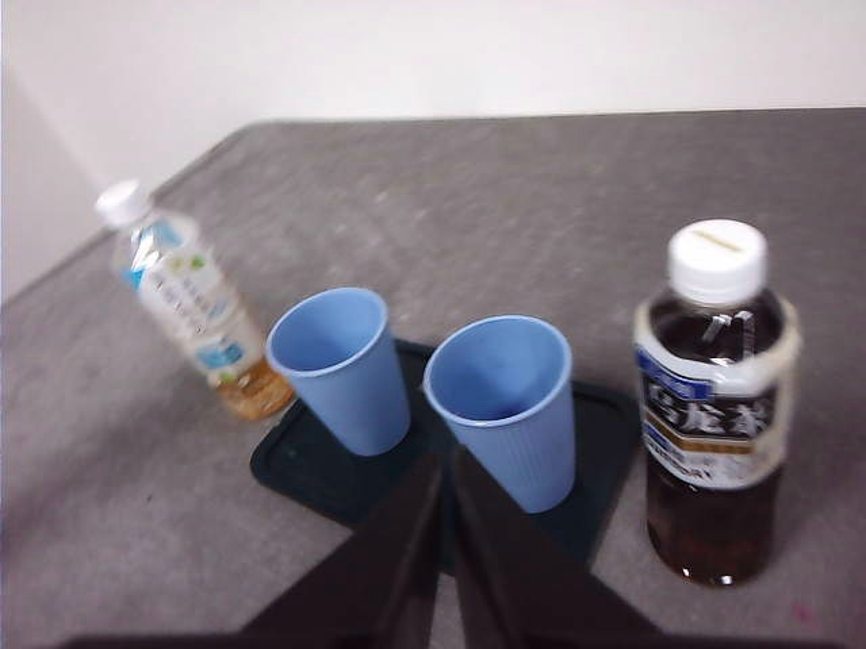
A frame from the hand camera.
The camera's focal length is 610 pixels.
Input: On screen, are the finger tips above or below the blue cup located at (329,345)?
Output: below
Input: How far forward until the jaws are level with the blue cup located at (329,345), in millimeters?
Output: 305 millimeters
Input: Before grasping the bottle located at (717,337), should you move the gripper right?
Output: yes
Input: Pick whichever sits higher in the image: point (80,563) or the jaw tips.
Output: the jaw tips
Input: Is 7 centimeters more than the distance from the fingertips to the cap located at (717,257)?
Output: no
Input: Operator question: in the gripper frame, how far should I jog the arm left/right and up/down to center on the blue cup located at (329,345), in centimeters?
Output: left: 8.4 centimeters and down: 10.5 centimeters
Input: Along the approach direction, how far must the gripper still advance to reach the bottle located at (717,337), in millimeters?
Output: 102 millimeters
